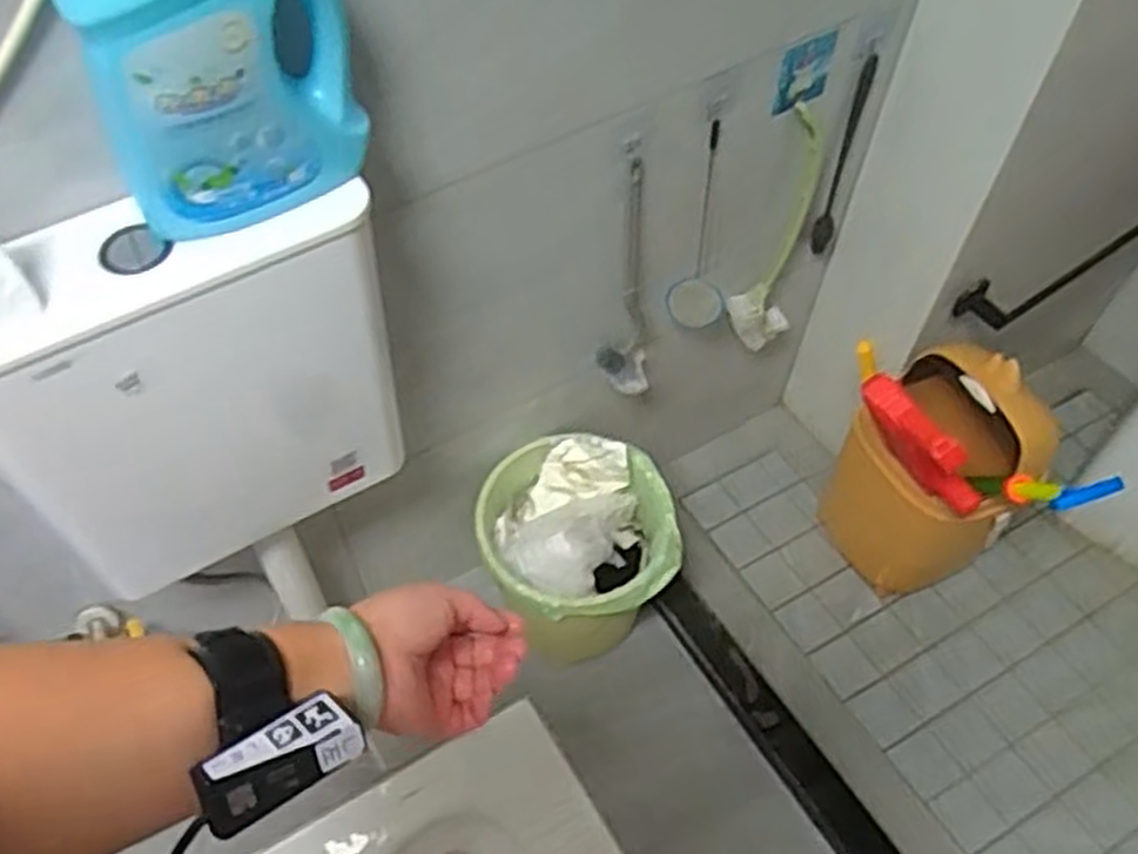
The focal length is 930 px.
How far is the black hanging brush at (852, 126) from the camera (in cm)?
115.1
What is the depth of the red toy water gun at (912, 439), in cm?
96.8
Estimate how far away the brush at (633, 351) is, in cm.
108.7
